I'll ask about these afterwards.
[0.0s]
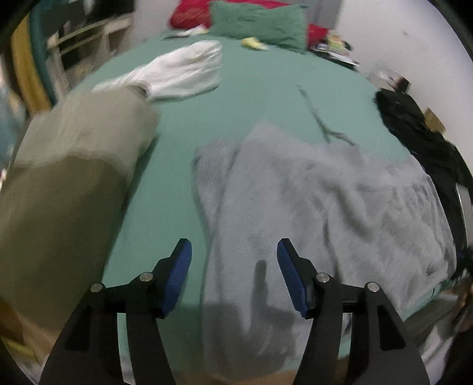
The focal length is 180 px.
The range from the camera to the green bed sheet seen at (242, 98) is 14.1 in.
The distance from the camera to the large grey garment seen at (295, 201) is 7.7 in.
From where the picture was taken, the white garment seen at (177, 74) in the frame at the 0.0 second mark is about 12.2 in away.
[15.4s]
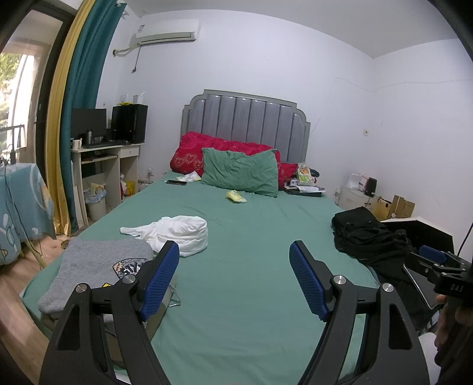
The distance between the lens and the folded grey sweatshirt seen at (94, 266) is 11.5 in.
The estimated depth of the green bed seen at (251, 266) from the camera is 22.4 in.
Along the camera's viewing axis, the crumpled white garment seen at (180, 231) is 23.3 in out.
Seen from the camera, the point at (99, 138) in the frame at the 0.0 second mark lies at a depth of 5.7 in.
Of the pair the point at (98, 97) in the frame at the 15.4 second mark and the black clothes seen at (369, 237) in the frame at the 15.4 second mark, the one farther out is the point at (98, 97) in the frame at the 15.4 second mark.
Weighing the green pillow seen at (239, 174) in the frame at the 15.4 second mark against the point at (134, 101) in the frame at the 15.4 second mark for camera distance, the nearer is the green pillow seen at (239, 174) in the frame at the 15.4 second mark.
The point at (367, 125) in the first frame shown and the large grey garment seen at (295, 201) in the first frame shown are 16.6 in apart.
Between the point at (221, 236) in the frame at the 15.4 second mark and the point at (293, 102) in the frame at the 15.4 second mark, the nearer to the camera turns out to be the point at (221, 236) in the frame at the 15.4 second mark.
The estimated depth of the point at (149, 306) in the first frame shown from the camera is 2.2 in.
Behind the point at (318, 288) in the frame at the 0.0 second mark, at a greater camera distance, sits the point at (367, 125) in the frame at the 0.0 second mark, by 12.9 in.
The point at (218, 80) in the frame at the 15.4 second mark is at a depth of 70.1 in.
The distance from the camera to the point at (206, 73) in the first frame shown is 12.8 in.
